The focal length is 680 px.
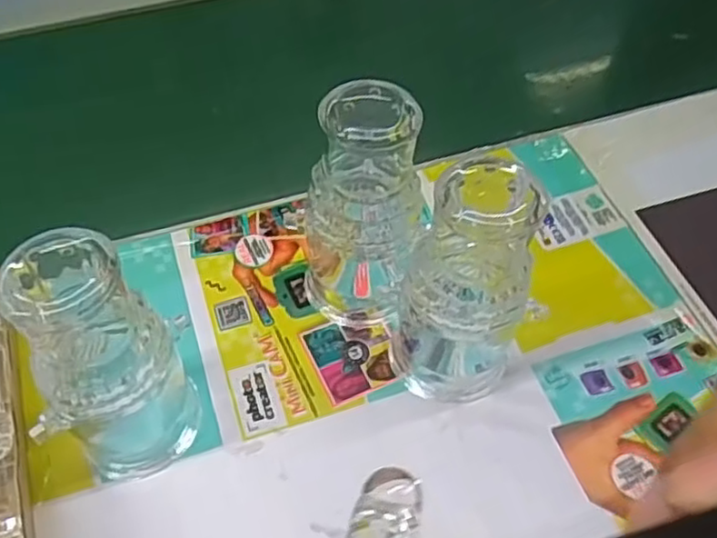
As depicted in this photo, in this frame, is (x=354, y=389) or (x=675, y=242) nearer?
(x=354, y=389)

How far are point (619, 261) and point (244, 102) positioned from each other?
347 millimetres

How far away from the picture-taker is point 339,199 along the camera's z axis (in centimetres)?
40.5

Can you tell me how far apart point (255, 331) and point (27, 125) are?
36.9 centimetres

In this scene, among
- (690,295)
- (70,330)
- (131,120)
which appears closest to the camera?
(70,330)

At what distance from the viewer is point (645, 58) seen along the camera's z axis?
85.0cm

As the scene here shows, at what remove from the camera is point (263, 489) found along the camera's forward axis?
0.42 m

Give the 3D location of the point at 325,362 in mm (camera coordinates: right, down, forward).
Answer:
(-23, 65, 470)

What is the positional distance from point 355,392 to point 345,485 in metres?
0.07

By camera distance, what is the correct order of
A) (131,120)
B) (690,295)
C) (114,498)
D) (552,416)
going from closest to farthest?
(114,498) → (552,416) → (690,295) → (131,120)

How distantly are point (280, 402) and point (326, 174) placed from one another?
156 mm

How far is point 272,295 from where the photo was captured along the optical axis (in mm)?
498

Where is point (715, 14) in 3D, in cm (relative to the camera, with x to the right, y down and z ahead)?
(43.4, -30.9, 83.8)

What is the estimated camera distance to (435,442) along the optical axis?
1.446ft

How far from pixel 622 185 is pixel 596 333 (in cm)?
14.3

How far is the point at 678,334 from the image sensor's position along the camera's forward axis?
1.597ft

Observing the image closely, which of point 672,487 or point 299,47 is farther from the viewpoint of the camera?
point 299,47

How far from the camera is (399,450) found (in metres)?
0.44

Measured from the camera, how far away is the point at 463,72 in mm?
639

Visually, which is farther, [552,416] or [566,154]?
[566,154]

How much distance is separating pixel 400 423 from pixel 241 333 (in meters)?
0.13

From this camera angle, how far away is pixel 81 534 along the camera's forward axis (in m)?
0.39

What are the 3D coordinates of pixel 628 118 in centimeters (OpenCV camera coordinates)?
(22.8, -12.7, 57.9)
